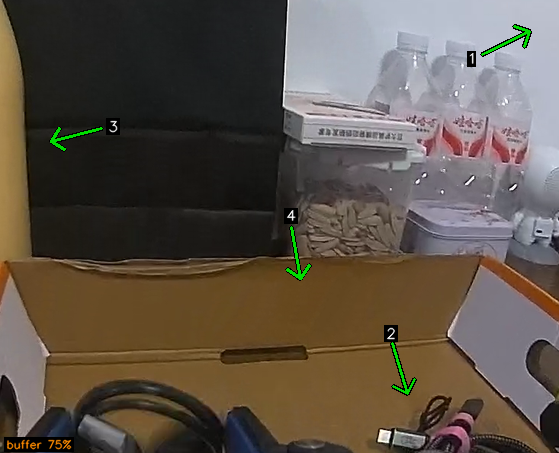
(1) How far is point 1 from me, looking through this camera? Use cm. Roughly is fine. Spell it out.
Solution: sixty-one centimetres
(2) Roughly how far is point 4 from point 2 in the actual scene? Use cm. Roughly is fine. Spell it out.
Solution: ten centimetres
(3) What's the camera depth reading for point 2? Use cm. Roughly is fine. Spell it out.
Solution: thirty-four centimetres
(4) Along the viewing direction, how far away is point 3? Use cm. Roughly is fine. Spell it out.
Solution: forty centimetres
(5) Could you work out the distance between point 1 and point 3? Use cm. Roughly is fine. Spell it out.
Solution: fifty-five centimetres
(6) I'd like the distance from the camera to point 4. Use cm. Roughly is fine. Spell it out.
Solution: thirty-five centimetres
